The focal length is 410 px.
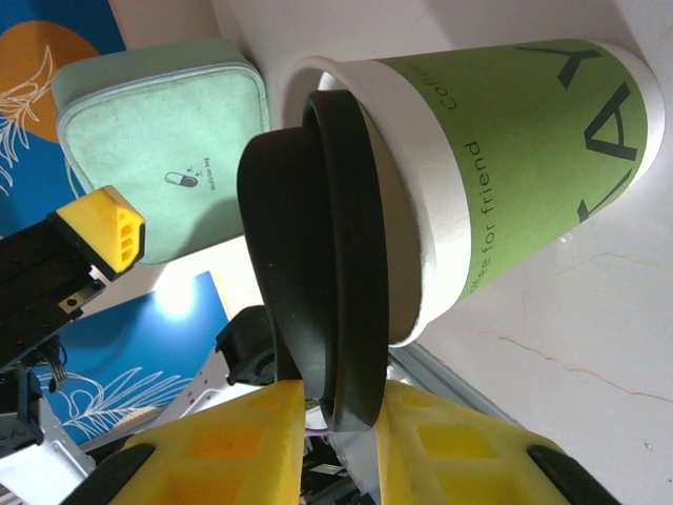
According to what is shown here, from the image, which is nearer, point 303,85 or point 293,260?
point 293,260

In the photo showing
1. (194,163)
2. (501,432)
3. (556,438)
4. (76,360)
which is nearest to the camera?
(501,432)

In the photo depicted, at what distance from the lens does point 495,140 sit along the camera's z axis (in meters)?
0.101

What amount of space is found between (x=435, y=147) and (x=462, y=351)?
246 mm

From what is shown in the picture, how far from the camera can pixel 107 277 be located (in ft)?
0.940

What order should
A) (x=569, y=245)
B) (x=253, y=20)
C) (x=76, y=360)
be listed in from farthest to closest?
(x=76, y=360) → (x=253, y=20) → (x=569, y=245)

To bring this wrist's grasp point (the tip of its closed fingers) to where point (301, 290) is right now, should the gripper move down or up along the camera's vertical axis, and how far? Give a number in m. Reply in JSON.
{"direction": "up", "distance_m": 0.026}

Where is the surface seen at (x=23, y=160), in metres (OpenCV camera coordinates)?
(-0.449, -0.133, 0.591)

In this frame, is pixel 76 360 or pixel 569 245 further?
pixel 76 360

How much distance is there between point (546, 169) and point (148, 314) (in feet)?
2.434

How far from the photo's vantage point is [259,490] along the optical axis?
53mm

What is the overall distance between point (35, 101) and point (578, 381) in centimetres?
71.7

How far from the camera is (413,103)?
0.314ft

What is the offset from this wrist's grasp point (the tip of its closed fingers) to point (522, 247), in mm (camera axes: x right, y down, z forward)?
(52, -35, 23)

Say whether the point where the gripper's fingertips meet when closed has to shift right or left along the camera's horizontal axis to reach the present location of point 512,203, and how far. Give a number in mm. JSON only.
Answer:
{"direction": "right", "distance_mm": 44}

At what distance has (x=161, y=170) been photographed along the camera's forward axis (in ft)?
1.602

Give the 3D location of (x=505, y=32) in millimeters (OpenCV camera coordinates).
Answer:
(73, -95, 176)

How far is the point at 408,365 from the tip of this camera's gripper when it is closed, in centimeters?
33.4

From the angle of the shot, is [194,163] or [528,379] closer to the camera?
[528,379]

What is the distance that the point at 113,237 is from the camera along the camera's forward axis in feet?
0.865

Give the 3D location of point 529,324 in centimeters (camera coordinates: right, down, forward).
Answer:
(10.9, 4.0, 22.9)

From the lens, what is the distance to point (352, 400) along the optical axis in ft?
0.276

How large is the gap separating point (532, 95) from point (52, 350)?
0.358m

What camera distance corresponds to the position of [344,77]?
96 millimetres

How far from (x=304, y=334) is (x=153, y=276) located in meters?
0.701

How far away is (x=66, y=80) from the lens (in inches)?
16.65

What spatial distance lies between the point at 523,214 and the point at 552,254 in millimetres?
105
